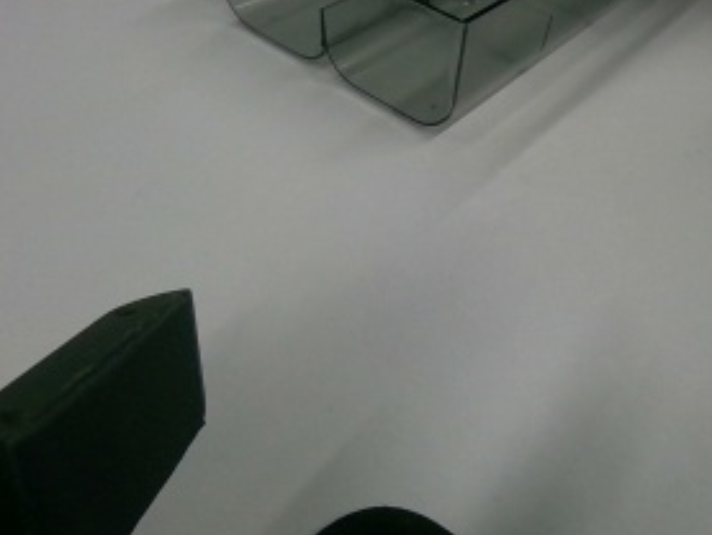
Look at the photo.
closer to camera: the spot at pixel (394, 127) or the spot at pixel (664, 369)?
the spot at pixel (664, 369)

closer to camera: the spot at pixel (368, 160) or the spot at pixel (314, 423)?
the spot at pixel (314, 423)

closer to camera: the spot at pixel (14, 284) or the spot at pixel (451, 183)?
the spot at pixel (14, 284)

Report the depth value at the spot at pixel (631, 417).
13.5 centimetres

What is the direct line distance between the spot at pixel (631, 417) and the spot at pixel (14, 284)?
16.9 centimetres

Roughly how far is the spot at pixel (368, 160) from the spot at pixel (451, 183) in the actual scene?
3.0 centimetres

